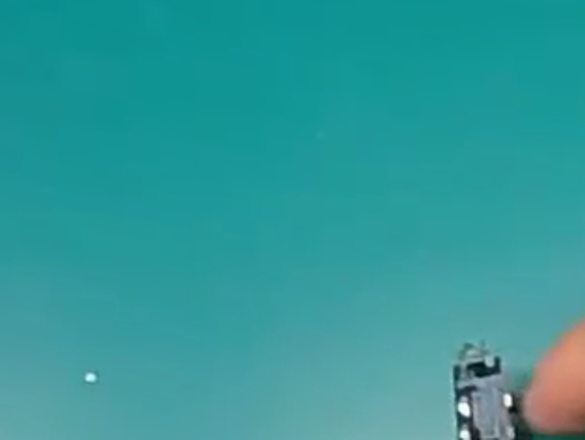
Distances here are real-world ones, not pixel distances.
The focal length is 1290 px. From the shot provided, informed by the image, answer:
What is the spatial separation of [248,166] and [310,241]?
0.102 feet

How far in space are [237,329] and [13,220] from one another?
0.081 m

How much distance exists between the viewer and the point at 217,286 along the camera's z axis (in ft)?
1.257

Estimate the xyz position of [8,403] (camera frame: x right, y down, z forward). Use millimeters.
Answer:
(-72, 46, 340)

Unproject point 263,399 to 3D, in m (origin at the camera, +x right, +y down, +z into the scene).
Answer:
(-0.008, 0.053, 0.390)

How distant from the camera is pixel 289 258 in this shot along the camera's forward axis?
0.390 metres

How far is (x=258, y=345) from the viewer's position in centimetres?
38.8

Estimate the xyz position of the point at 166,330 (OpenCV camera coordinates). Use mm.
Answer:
(-35, 31, 373)

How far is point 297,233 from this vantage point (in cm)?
39.0

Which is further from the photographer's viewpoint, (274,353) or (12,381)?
(274,353)

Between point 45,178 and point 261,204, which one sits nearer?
point 45,178

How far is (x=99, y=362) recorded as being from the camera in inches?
14.15

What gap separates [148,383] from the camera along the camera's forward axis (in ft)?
1.218

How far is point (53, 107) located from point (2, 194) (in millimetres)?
26

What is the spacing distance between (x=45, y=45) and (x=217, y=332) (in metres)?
0.100

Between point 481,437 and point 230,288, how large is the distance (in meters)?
0.162

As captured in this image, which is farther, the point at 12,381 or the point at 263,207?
the point at 263,207

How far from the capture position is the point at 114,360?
36.2 centimetres

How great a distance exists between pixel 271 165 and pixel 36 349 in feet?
0.281

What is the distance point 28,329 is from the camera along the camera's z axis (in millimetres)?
343

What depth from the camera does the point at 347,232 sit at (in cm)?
39.6
